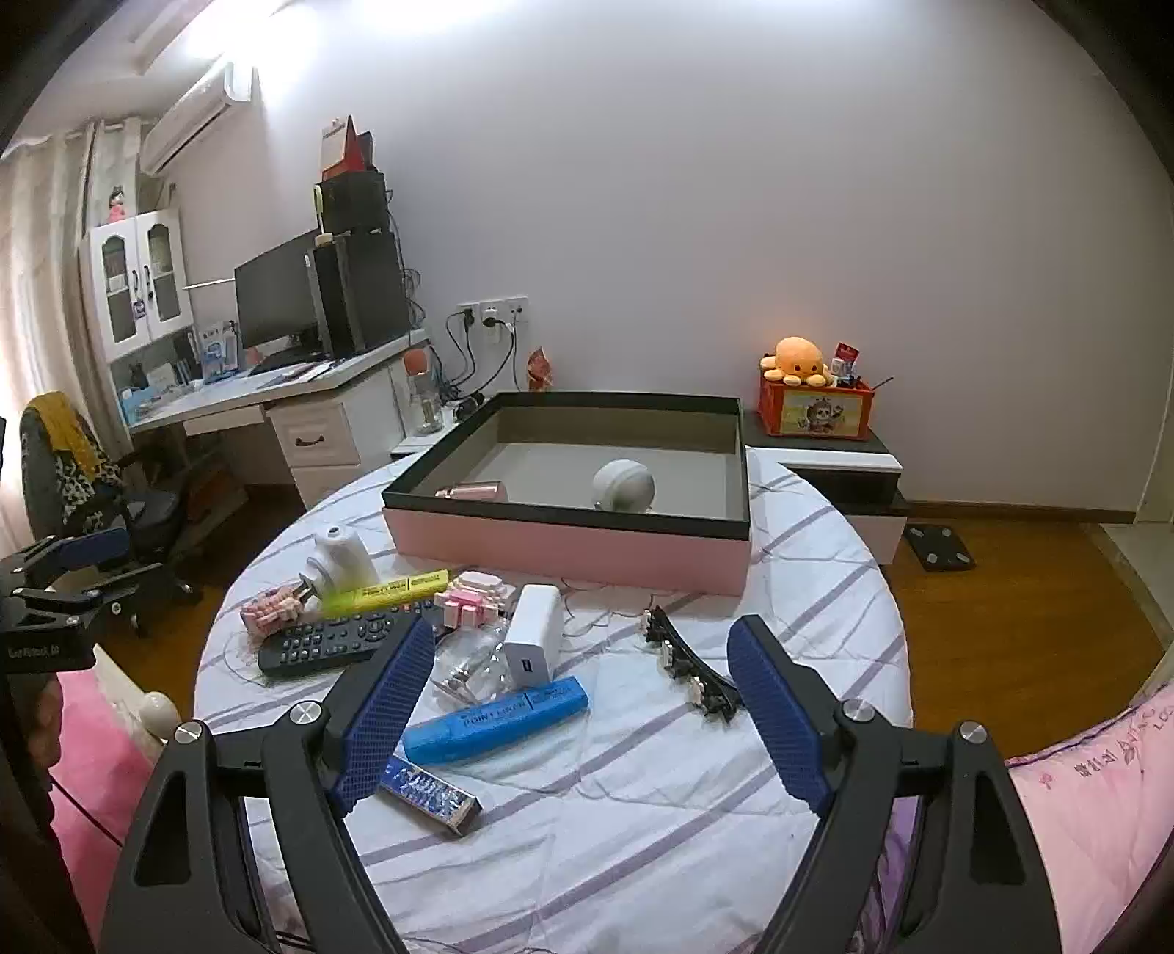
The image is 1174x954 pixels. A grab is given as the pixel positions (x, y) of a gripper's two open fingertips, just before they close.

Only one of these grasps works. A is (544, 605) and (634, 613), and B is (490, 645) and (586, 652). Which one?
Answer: B

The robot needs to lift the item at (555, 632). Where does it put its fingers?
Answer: [[500, 645], [580, 636]]

